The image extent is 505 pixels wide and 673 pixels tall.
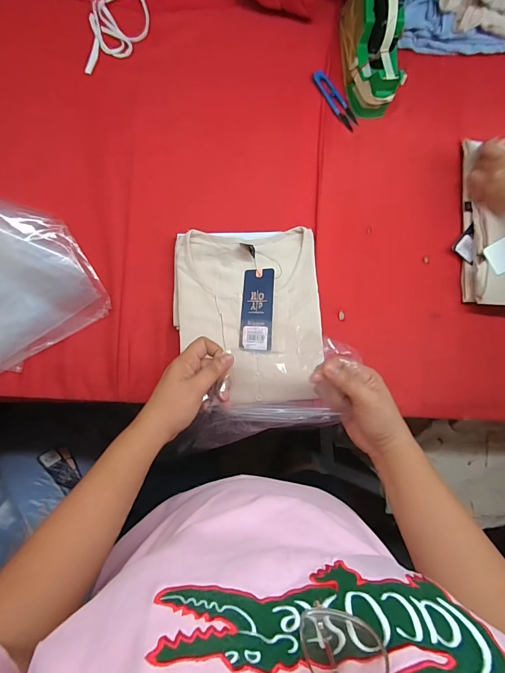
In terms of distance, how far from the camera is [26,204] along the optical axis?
0.49m

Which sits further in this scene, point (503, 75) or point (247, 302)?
point (503, 75)

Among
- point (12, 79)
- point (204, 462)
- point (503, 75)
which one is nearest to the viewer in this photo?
point (12, 79)

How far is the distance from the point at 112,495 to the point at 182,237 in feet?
1.14

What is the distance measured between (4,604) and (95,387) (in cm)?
26.4

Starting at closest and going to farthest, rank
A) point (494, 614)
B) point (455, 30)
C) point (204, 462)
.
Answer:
1. point (494, 614)
2. point (455, 30)
3. point (204, 462)

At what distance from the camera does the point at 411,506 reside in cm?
39.9

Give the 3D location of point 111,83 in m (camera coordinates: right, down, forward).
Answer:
(-0.215, -0.384, 0.528)

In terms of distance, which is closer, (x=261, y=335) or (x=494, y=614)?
(x=494, y=614)

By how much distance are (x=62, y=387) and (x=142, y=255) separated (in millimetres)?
226

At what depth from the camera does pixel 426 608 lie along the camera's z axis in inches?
9.03

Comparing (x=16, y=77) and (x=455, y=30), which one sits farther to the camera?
(x=455, y=30)

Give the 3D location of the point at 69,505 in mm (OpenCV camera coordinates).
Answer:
(-183, 168, 345)

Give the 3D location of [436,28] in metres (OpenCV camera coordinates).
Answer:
(0.286, -0.480, 0.559)

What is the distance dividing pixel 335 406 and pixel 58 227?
17.83 inches

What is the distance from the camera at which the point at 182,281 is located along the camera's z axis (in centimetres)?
51.0

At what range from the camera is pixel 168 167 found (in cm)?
55.1

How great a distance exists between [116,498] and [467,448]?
29.89 inches

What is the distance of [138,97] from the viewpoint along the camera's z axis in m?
0.54

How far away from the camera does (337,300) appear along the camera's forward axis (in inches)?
22.39

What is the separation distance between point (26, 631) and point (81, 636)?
0.444 ft

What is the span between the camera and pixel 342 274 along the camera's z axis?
571 millimetres

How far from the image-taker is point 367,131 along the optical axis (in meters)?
0.57
